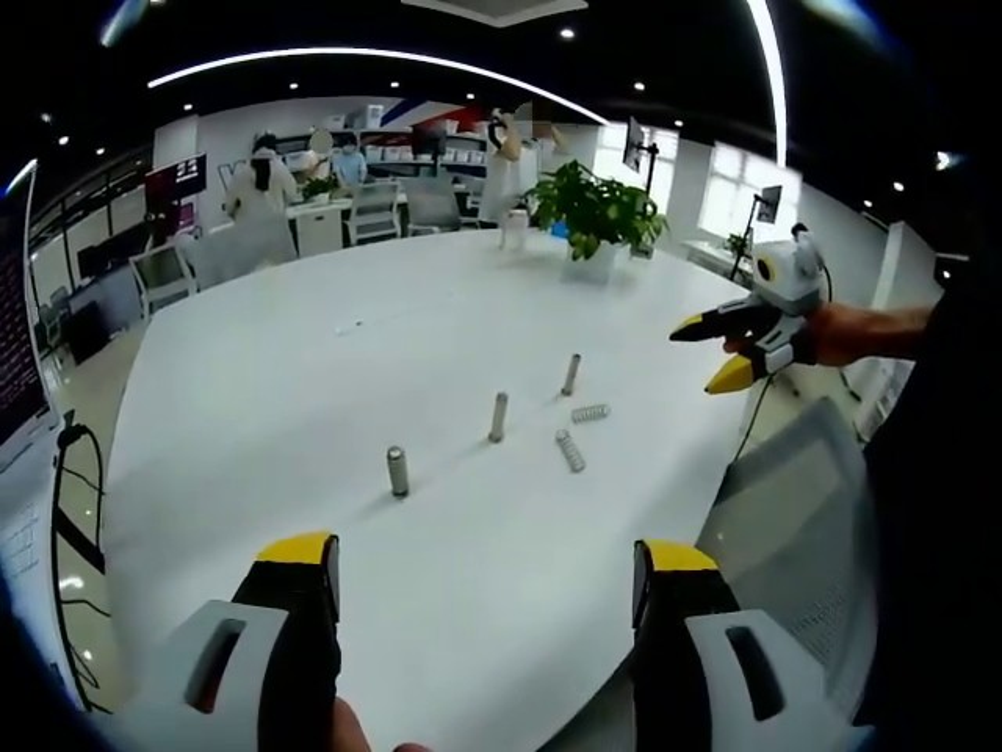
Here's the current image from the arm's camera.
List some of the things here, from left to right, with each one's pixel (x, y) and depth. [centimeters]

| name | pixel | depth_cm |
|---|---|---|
| green potted plant | [313, 188] | 257.6 |
| gray mesh chair | [373, 216] | 259.4 |
| metal cylinder | [396, 464] | 25.8 |
| black monitor | [429, 140] | 318.9 |
| gray mesh chair | [431, 201] | 206.2 |
| gray mesh chair | [475, 187] | 504.4 |
| metal cylinder | [497, 433] | 34.9 |
| white bottle | [515, 224] | 97.7 |
| metal spring | [569, 448] | 35.2 |
| metal spring | [598, 411] | 40.2 |
| green potted plant | [598, 215] | 73.0 |
| black monitor | [633, 152] | 159.2 |
| green potted plant | [736, 243] | 281.8 |

